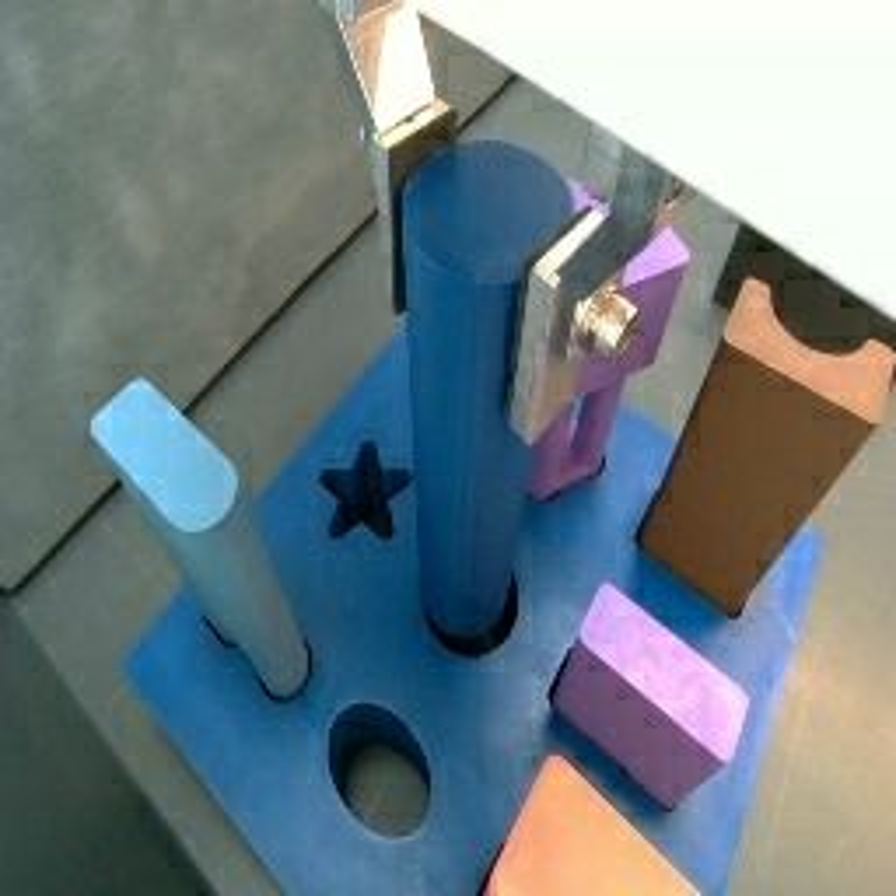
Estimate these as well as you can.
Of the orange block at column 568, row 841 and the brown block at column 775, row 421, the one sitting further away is the brown block.
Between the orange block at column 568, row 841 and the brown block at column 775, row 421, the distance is 13cm.
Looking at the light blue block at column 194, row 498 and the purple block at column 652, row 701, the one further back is the purple block.
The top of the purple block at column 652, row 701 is 10cm above the work surface.
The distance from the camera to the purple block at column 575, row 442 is 26cm.
